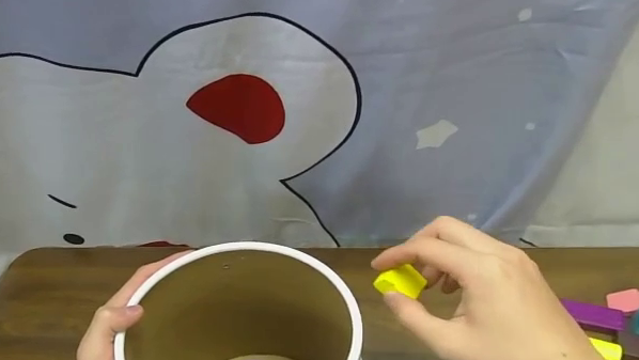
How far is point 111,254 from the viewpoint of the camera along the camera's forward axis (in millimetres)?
723

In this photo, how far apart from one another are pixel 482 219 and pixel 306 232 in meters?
0.207

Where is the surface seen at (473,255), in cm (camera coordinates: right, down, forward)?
(9.5, 5.4, 35.5)

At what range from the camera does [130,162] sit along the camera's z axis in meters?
0.601

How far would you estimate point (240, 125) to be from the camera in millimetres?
560

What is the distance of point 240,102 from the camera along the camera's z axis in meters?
0.540

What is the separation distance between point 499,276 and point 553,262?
406 mm

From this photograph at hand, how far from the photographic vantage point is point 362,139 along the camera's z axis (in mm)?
572

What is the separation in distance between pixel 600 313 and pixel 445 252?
0.351 metres

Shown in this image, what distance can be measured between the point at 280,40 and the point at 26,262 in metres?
0.518

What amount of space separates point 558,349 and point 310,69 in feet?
1.050

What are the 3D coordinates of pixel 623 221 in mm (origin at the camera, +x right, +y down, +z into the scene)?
(344, 56, 696)

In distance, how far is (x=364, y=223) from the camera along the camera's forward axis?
675mm

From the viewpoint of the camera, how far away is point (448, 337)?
346 mm

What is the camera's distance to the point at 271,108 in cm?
54.3

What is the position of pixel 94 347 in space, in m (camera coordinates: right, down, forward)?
(-0.157, 0.131, 0.340)

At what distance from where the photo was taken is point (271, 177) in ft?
2.011
